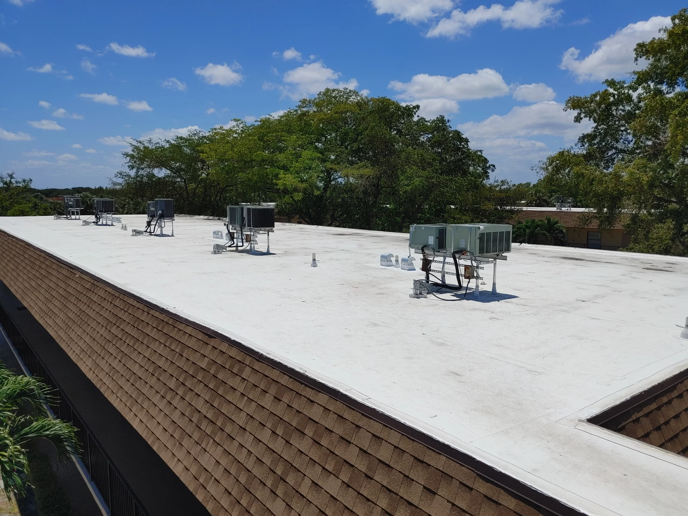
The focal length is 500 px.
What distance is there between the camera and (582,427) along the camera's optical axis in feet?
16.3

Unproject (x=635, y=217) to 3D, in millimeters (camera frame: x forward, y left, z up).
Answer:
(31219, -18207, 2529)

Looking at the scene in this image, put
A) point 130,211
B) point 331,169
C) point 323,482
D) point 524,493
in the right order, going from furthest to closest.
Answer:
point 130,211, point 331,169, point 323,482, point 524,493

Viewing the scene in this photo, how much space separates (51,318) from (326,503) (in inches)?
384

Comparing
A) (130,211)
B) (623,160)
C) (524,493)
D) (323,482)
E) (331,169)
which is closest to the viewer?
(524,493)

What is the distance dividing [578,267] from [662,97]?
19.3 meters

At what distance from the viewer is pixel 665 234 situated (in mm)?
29453

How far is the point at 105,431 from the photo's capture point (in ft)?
38.2

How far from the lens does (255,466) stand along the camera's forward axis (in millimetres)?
4973

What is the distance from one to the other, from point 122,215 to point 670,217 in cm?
4095

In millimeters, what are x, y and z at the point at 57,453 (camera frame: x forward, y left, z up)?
(10570, 6062, -4145)

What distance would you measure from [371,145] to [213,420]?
3622 centimetres

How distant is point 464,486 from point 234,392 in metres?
3.09

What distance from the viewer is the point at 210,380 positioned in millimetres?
6273

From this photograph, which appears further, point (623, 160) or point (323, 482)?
point (623, 160)

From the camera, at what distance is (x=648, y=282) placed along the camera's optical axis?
12.9 m

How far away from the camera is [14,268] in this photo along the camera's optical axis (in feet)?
52.5

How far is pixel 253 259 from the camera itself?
16516 millimetres

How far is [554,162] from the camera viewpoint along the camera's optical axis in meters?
33.2

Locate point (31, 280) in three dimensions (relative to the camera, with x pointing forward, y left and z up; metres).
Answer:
(14.04, 8.79, -0.64)

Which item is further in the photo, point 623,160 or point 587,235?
point 587,235

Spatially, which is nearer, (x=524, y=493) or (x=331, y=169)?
(x=524, y=493)

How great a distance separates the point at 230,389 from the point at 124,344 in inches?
131
